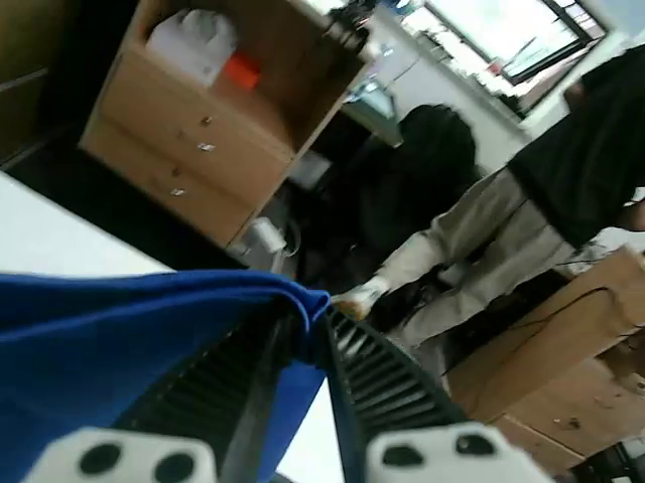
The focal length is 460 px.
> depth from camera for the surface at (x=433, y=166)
Estimated at 2.10 meters.
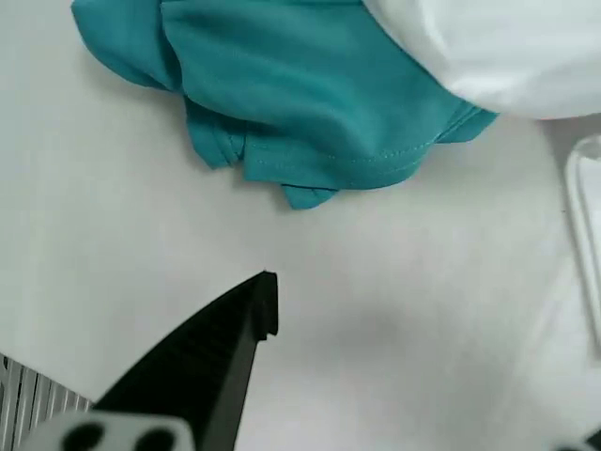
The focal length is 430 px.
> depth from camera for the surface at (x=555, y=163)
Estimated at 0.16 meters.
